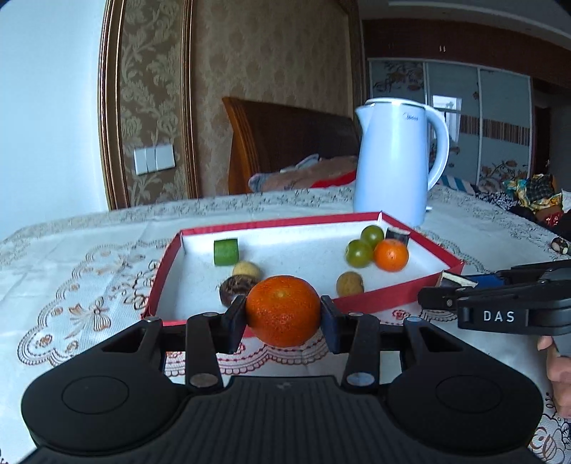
Would you say the spot at pixel x=412, y=296 sits under 0.2 m away from the camera?
=> no
What's the depth to the spot at pixel x=439, y=41?
=> About 2.318 m.
I'd like to know which is nearer the camera: the spot at pixel x=329, y=257 or the spot at pixel x=195, y=102.
=> The spot at pixel x=329, y=257 is in front.
In this picture, how far from the camera is the spot at pixel x=264, y=144?
=> 1.314 m, roughly.
Can you tell how far the spot at pixel x=195, y=192 is from the camera?
=> Roughly 1.099 m.
